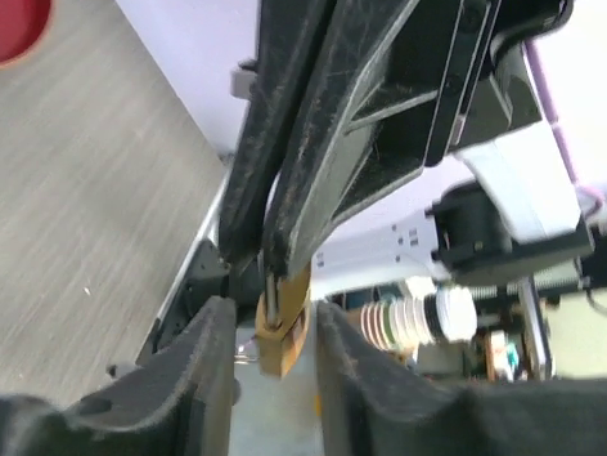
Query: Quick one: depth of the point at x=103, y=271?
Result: 54.9 centimeters
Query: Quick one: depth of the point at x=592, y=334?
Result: 438.9 centimeters
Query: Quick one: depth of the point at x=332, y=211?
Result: 12.0 centimeters
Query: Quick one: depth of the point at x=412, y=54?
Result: 14.4 centimeters
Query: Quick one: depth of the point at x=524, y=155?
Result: 35.6 centimeters
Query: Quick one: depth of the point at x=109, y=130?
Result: 61.1 centimeters
